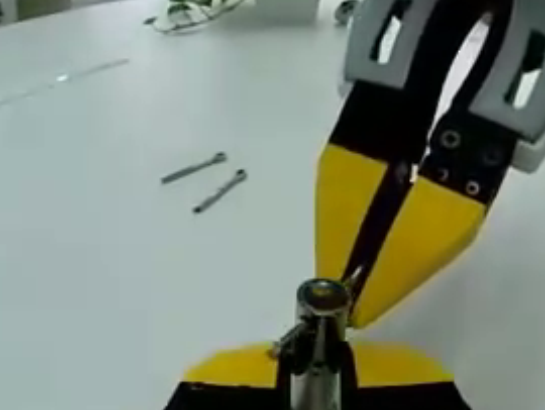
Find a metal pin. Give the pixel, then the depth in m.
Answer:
(323, 346), 0.102 m

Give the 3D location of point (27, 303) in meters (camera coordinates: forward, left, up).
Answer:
(0.171, 0.114, -0.048)

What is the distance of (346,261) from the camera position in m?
0.12

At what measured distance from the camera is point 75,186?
25.8cm

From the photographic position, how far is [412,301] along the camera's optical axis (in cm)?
18.7

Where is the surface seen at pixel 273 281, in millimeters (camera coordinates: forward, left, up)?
(198, 0, -36)

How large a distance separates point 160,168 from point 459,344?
0.21 meters

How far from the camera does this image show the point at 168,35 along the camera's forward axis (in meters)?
0.66

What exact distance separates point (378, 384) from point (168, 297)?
0.12m

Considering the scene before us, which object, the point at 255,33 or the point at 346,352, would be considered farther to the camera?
the point at 255,33

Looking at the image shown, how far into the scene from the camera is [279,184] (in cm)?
27.3

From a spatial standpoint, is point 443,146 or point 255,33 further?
point 255,33

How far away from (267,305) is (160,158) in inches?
6.08

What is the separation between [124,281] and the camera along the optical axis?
0.19 meters

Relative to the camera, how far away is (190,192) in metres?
0.26

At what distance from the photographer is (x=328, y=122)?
36.3cm

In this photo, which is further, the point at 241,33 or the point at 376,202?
the point at 241,33

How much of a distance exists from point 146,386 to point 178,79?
371 mm
